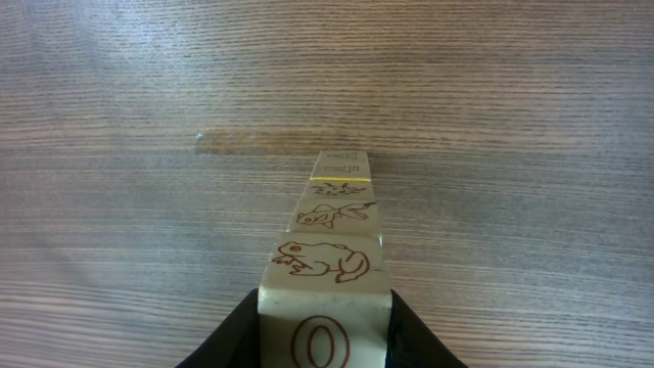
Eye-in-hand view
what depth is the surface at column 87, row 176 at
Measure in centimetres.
24.0
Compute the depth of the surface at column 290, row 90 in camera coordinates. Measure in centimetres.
20.6
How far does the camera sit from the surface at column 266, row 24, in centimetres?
19.5
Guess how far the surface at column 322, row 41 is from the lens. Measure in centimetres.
19.5
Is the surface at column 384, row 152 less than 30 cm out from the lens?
yes
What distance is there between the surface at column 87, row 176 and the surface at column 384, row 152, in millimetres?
214
